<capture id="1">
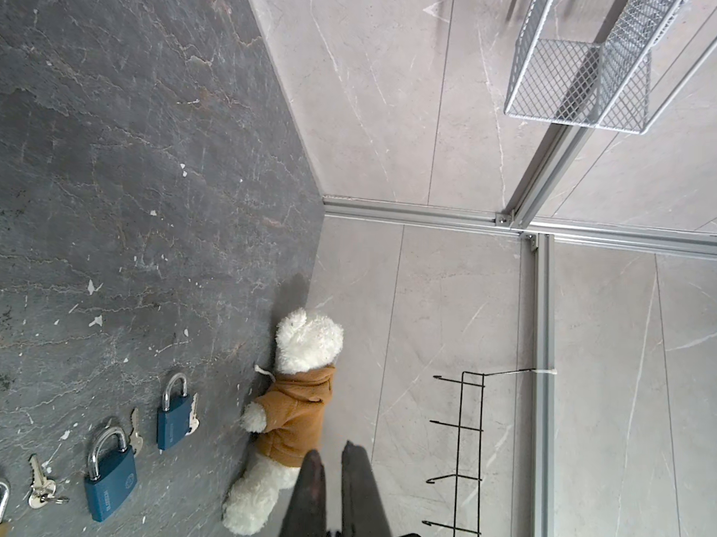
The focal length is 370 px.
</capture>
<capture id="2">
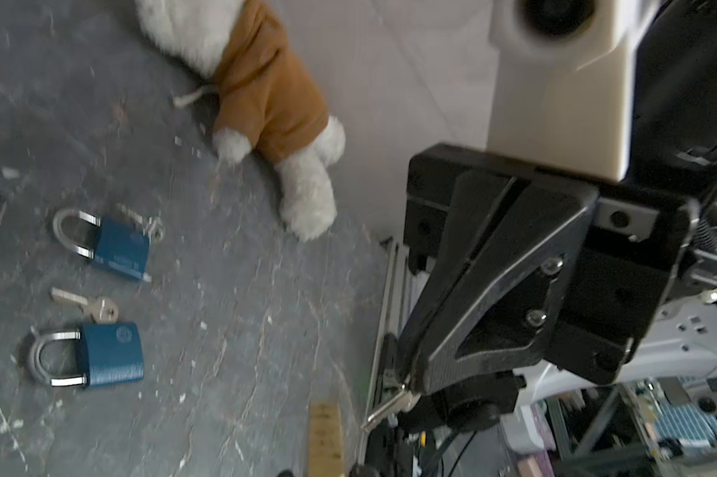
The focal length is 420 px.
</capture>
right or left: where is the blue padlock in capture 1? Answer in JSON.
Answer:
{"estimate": "left"}
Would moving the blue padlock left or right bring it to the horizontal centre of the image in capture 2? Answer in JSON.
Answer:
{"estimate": "right"}
